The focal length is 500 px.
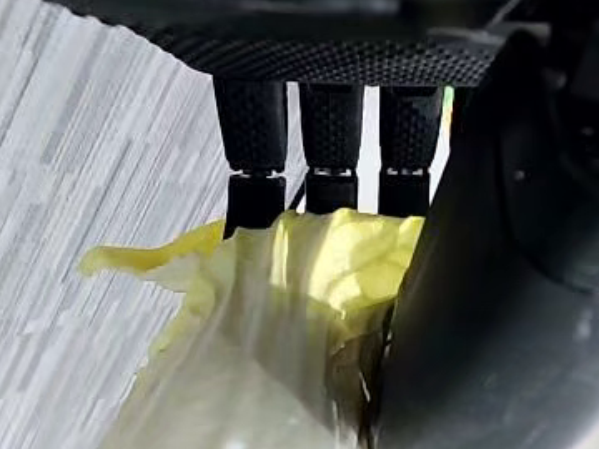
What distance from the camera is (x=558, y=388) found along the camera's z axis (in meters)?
0.059

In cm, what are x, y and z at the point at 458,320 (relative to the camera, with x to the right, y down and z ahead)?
(2.0, 1.2, 6.2)

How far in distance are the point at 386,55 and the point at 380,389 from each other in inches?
2.19

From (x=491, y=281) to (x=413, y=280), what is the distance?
17mm

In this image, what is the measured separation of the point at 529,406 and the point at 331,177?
0.101m

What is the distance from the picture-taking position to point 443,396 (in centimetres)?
6.9

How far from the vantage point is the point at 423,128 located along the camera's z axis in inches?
5.55

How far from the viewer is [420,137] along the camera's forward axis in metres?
0.143

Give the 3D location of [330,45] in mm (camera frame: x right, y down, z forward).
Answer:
(5, -29, 83)

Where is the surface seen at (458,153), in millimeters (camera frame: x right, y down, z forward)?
(20, -9, 60)

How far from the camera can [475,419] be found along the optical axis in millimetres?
68

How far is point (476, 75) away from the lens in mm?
81

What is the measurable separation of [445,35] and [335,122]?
0.083 m

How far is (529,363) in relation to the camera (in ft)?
0.191

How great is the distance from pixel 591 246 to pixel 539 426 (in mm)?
31

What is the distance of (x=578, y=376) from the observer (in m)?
0.057

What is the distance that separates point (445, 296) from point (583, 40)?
0.034 metres

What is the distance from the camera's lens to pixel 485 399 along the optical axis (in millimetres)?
65
